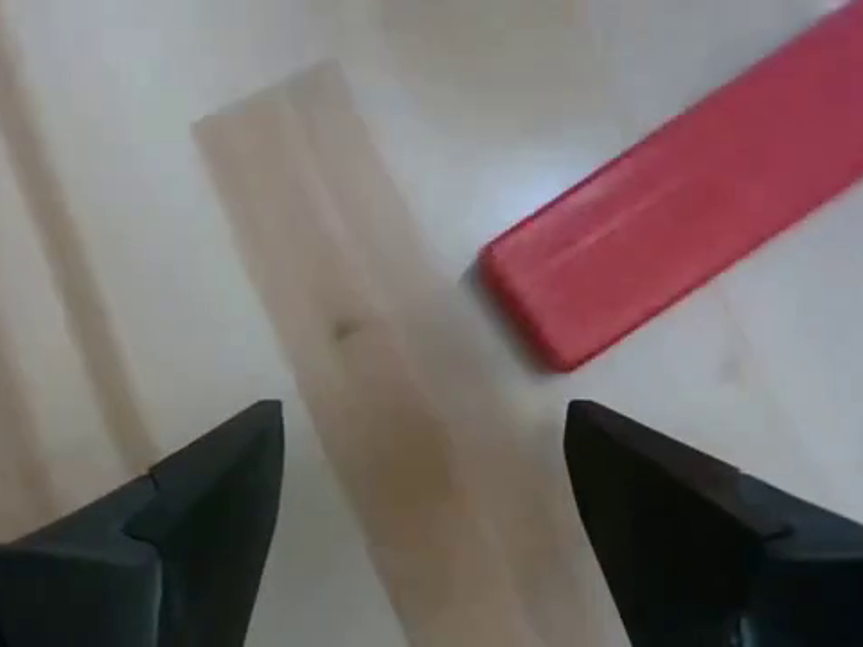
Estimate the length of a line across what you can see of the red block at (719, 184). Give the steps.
Actual size ≈ 2.9 cm
Opposite edges: (676, 119), (759, 243)
Size in the image = √((759 - 676)² + (243 - 119)²) = 149 px
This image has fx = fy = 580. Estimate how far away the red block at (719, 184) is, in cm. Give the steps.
Distance from the camera = focal length · actual size / size in the image = 580 · 2.9 / 149 = 11.3 cm
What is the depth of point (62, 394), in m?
0.13
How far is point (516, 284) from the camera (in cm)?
11.7
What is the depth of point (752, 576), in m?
0.06
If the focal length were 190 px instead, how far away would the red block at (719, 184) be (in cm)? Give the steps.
Distance from the camera = focal length · actual size / size in the image = 190 · 2.9 / 149 = 3.7 cm
